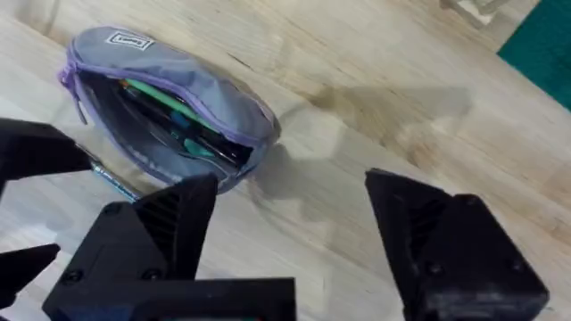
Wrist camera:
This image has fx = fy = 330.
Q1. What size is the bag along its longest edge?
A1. ~8.0 inches

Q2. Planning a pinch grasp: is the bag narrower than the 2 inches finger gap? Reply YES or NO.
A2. NO

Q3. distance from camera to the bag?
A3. ~11.7 inches

